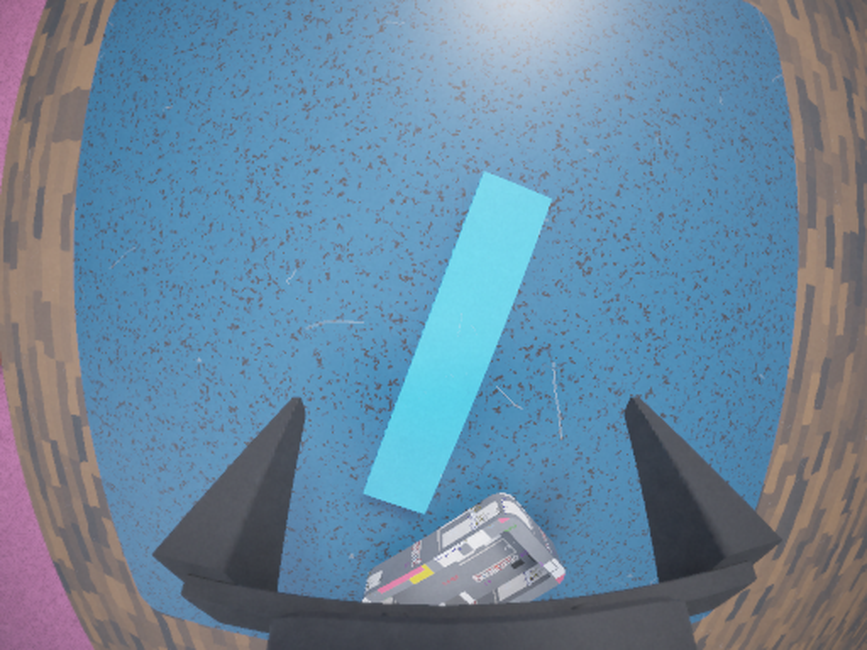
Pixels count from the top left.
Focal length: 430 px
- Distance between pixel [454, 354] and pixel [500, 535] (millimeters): 85
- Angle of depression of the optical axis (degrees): 82
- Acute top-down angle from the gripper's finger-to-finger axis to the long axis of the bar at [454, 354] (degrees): 70
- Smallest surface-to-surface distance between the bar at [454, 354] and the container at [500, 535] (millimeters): 15
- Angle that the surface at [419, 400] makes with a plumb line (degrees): 90
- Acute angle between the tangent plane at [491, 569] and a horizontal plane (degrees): 0
